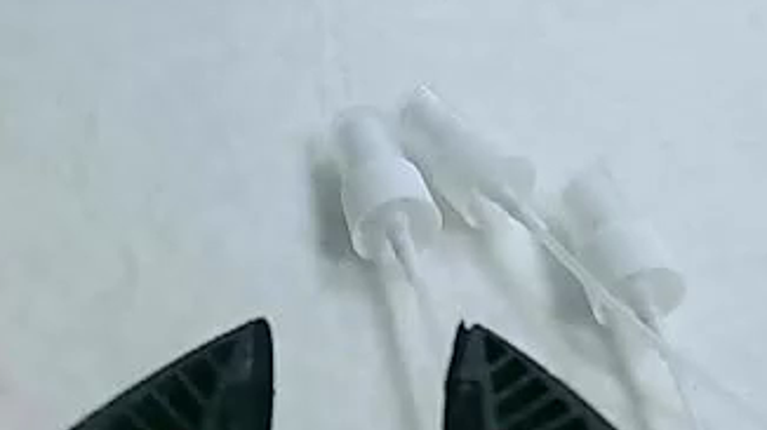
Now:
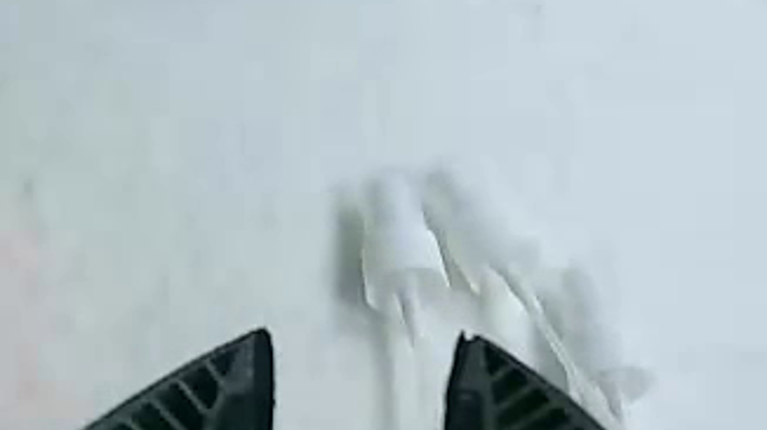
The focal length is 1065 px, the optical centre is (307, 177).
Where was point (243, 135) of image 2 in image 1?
[200, 105]
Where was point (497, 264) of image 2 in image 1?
[490, 190]
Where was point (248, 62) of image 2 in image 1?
[197, 36]
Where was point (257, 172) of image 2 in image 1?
[220, 139]
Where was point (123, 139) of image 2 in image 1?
[70, 125]
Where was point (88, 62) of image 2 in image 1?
[25, 56]
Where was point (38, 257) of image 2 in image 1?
out of view
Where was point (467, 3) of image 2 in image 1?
out of view
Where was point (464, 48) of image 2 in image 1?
out of view
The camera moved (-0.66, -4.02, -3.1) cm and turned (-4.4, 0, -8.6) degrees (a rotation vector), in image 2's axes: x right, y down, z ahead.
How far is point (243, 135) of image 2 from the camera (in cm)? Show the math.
In image 1: (200, 105)
Lens distortion: small
Corrected for the turn = (200, 105) rotated by (4.4, 0, 8.6) degrees = (217, 7)
Parallax in y = 7 - 135 = -128 px
Pixels from centre = 7 - 177 = -170 px
Depth = (focal length × move down - pixels from centre × move ahead) / parallax = (1065 × (-4.02) - (-170) × (-3.1)) / (-128) = (-4281.3 - 527) / (-128) = -4808.3 / (-128) = 37.6 cm
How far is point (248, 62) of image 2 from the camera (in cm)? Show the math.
In image 1: (197, 36)
Lens distortion: small
Corrected for the turn = (197, 36) rotated by (4.4, 0, 8.6) degrees = (224, -63)
Parallax in y = -63 - 62 = -125 px
Pixels from centre = -63 - 177 = -240 px
Depth = (focal length × move down - pixels from centre × move ahead) / parallax = (1065 × (-4.02) - (-240) × (-3.1)) / (-125) = (-4281.3 - 744) / (-125) = -5025.3 / (-125) = 40.2 cm
